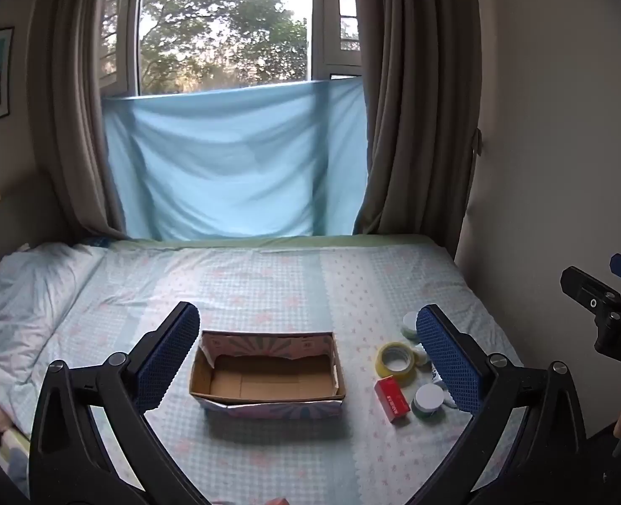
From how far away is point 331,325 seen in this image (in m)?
0.706

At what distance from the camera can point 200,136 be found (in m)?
0.994

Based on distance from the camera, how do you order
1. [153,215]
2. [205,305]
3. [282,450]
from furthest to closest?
[153,215], [205,305], [282,450]

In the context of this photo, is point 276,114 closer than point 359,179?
Yes

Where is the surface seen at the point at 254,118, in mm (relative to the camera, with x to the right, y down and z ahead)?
(-241, -567, 971)

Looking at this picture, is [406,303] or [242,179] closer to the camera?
[406,303]

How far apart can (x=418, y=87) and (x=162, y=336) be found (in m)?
0.997

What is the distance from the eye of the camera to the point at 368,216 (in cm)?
108.7

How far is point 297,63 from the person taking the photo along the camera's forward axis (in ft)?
2.896

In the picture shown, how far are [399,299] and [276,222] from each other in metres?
0.736

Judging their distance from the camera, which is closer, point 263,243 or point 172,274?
point 172,274

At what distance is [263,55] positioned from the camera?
0.848m

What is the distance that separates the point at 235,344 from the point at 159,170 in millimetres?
960

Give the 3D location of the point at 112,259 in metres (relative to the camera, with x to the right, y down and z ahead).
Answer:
(-0.881, 0.049, 0.900)

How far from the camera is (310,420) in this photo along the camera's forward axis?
1.587 feet

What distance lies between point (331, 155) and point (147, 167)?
909mm

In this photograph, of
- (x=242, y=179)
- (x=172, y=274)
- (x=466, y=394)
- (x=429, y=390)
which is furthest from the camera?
(x=242, y=179)

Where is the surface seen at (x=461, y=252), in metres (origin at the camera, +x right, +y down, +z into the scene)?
(0.708, 0.013, 1.069)

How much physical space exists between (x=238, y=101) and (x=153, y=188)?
0.623 meters

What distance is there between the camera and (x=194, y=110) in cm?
92.5

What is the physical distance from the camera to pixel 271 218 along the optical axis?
1.257 m

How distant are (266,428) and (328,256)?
0.641 meters

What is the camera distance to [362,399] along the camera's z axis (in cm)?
52.4
